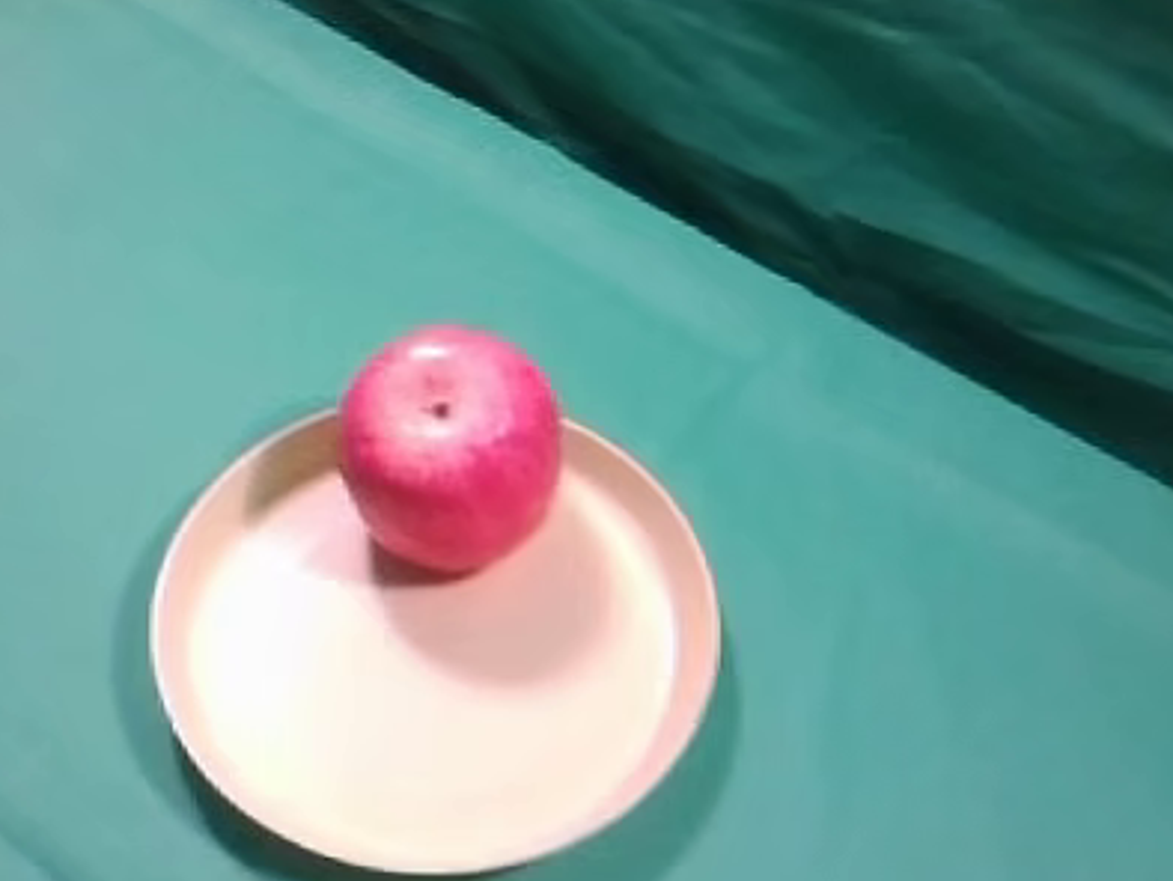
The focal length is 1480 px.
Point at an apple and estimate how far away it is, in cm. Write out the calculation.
Pixel: (448, 418)
Endpoints: (451, 325), (451, 572)
Apparent size = 572 - 325 = 247 px
True size ≈ 7.9 cm
Depth = focal length × true size / apparent size = 1480 × 7.9 / 247 = 47.3 cm
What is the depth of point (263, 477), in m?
0.518
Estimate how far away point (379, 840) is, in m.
0.448
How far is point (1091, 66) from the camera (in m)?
0.494
